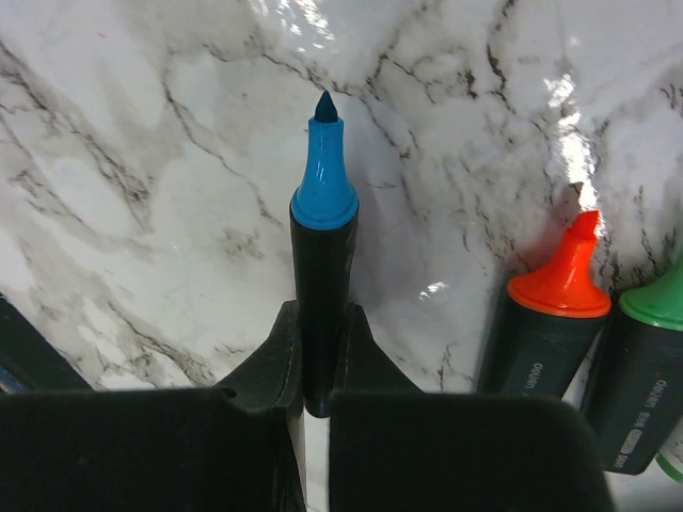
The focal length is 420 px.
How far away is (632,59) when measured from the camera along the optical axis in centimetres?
9.1

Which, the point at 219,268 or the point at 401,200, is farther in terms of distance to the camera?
the point at 219,268

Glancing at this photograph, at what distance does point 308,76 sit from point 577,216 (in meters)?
0.078

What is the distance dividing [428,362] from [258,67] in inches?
4.47

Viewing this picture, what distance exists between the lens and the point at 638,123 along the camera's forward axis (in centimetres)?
9.7

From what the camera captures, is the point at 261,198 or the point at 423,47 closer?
the point at 423,47

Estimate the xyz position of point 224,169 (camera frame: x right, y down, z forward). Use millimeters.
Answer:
(-38, -28, 132)

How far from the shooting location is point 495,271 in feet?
0.420

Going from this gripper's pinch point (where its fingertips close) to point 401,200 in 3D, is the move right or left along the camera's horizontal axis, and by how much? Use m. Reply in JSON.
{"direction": "right", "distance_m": 0.023}

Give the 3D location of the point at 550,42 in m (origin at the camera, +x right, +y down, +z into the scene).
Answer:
(0.046, -0.049, 0.093)

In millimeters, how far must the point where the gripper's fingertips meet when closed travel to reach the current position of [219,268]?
44

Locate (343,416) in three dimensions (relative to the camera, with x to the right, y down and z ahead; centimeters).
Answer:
(0.0, 1.3, 3.3)

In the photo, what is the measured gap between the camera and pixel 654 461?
0.506 ft

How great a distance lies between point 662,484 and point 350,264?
0.159 meters

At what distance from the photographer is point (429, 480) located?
0.030 m

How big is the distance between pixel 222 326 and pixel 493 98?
13.1 cm

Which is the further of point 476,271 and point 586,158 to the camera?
point 476,271

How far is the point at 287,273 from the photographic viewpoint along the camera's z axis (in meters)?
0.149

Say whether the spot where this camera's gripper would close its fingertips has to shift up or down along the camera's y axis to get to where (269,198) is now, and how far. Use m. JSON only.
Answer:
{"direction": "up", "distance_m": 0.039}

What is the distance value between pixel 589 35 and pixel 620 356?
0.085 meters

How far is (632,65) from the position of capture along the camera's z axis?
92 mm

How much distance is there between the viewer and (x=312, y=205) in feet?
0.295

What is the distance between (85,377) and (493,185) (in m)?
0.227

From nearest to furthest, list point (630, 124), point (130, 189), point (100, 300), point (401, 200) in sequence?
point (630, 124) → point (401, 200) → point (130, 189) → point (100, 300)

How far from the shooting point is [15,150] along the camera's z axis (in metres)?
0.149

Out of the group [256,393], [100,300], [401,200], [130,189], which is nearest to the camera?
[256,393]

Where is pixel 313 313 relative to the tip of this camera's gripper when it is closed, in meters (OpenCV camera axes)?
(-0.002, -0.005, -0.038)
